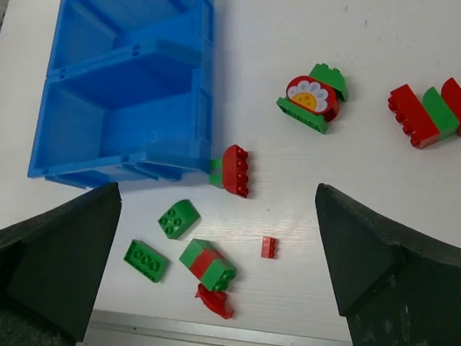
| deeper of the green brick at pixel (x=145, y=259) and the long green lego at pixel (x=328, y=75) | The green brick |
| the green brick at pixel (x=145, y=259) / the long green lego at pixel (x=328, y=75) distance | 33.8 cm |
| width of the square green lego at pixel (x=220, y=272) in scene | 3.0 cm |
